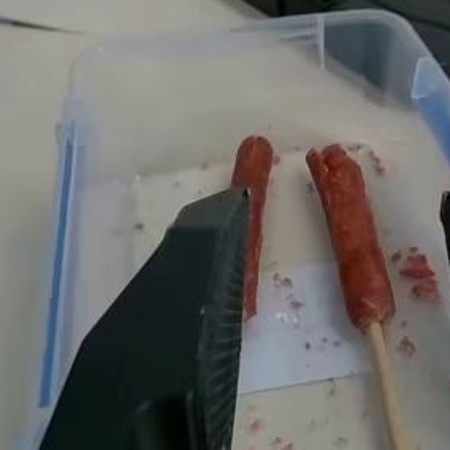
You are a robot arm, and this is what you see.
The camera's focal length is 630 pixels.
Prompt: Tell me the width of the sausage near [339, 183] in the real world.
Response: 2 cm

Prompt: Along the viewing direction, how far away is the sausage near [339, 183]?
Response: 26 cm

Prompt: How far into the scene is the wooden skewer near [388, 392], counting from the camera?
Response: 20 cm

